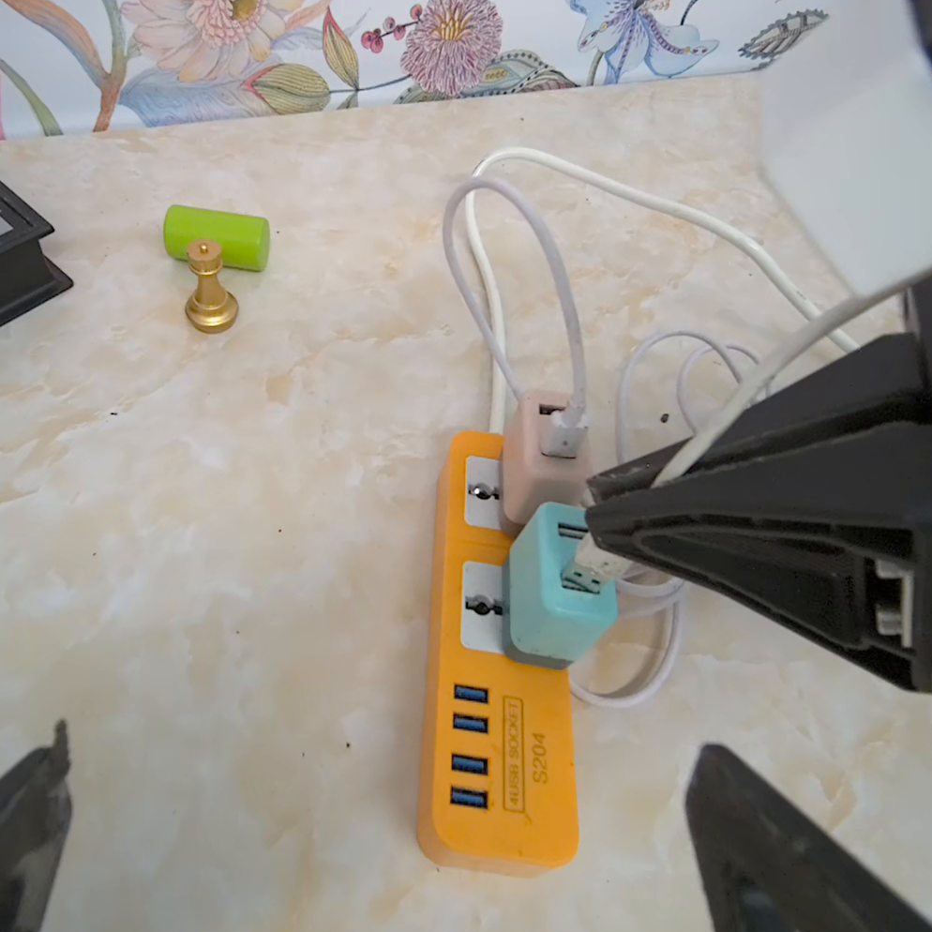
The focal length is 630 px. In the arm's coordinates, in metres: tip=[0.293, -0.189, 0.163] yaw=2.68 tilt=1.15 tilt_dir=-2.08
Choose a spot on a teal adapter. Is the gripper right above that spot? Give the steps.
Teal adapter: pixel (562, 615)
Spot straight below the gripper: (337, 887)
Error right in the image ≈ 0.066 m
Error up in the image ≈ 0.062 m
Image right, in the arm's axes = (cos(yaw), sin(yaw)) = (cos(2.68), sin(2.68)) = (-0.895, 0.445)
Image up, in the arm's axes = (-sin(yaw), cos(yaw)) = (-0.445, -0.895)
Move = error right × image right + error up × image up = 0.066 × (-0.895, 0.445) + 0.062 × (-0.445, -0.895) = (-0.087, -0.026) m
Goal = tip + move = (0.293, -0.189) + (-0.087, -0.026) = (0.206, -0.215) m
Length of the move = √((-0.087)² + (-0.026)²) = 0.091 m
Lined up (within 0.02 m)? 0.091 ≥ 0.02, so no
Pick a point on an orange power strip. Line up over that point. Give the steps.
Orange power strip: pixel (499, 763)
Spot straight below the gripper: (337, 887)
Error right in the image ≈ 0.051 m
Error up in the image ≈ 0.030 m
Image right, in the arm's axes = (cos(yaw), sin(yaw)) = (cos(2.68), sin(2.68)) = (-0.895, 0.445)
Image up, in the arm's axes = (-sin(yaw), cos(yaw)) = (-0.445, -0.895)
Move = error right × image right + error up × image up = 0.051 × (-0.895, 0.445) + 0.030 × (-0.445, -0.895) = (-0.059, -0.004) m
Goal = tip + move = (0.293, -0.189) + (-0.059, -0.004) = (0.234, -0.193) m
Length of the move = √((-0.059)² + (-0.004)²) = 0.059 m
Lined up before the move (within 0.02 m)? 0.059 ≥ 0.02, so no
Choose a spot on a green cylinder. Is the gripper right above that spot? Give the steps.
Green cylinder: pixel (243, 233)
Spot straight below the gripper: (337, 887)
Error right in the image ≈ -0.069 m
Error up in the image ≈ 0.293 m
Image right, in the arm's axes = (cos(yaw), sin(yaw)) = (cos(2.68), sin(2.68)) = (-0.895, 0.445)
Image up, in the arm's axes = (-sin(yaw), cos(yaw)) = (-0.445, -0.895)
Move = error right × image right + error up × image up = -0.069 × (-0.895, 0.445) + 0.293 × (-0.445, -0.895) = (-0.069, -0.293) m
Goal = tip + move = (0.293, -0.189) + (-0.069, -0.293) = (0.224, -0.482) m
Length of the move = √((-0.069)² + (-0.293)²) = 0.301 m
Lined up (within 0.02 m)? 0.301 ≥ 0.02, so no
